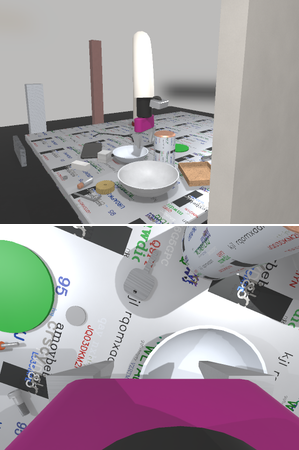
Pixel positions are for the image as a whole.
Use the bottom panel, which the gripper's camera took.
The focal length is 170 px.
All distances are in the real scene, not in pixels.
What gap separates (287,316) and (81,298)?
220 mm

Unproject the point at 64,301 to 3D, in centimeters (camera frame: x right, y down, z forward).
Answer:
(-9.0, -3.8, 18.3)

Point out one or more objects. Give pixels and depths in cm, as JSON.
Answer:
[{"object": "coaster", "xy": [23, 288], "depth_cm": 17.7}, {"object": "key", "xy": [140, 280], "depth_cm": 17.6}, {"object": "bolt", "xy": [19, 402], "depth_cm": 19.5}, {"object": "coin", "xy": [75, 315], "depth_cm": 18.4}]

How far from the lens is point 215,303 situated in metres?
0.18

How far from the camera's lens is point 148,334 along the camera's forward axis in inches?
7.47

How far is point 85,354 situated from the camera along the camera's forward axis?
7.64 inches

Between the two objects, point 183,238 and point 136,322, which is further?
point 136,322

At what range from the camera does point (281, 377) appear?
7.86 inches

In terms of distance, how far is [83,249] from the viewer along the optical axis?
6.83 inches

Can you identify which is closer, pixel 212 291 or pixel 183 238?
pixel 183 238

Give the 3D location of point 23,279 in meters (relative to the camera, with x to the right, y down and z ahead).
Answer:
(-0.126, -0.059, 0.175)

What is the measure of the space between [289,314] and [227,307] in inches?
2.67

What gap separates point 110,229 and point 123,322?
91 mm

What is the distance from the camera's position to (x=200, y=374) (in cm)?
19.4

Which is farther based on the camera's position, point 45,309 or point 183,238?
point 45,309

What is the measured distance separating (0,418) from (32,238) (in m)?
0.21

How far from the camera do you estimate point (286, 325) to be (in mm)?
188

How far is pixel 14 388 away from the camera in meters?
0.20
